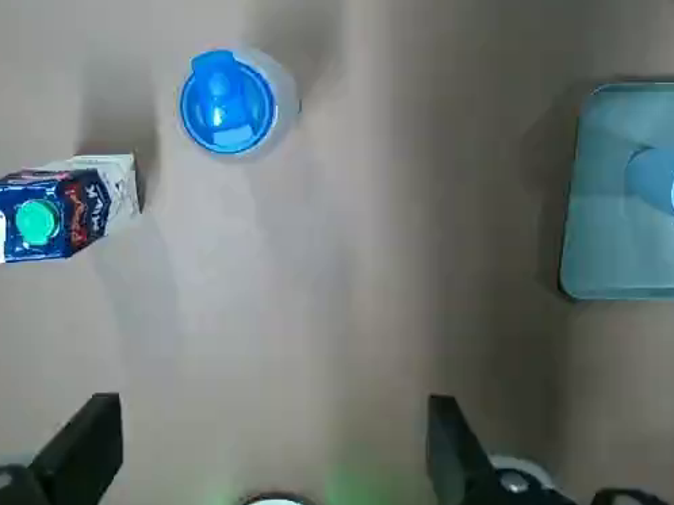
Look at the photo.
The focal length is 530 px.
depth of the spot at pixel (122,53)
0.550m
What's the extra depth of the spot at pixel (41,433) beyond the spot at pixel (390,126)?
0.090m
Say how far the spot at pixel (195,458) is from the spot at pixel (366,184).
0.430m
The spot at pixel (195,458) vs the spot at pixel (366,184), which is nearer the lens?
the spot at pixel (366,184)
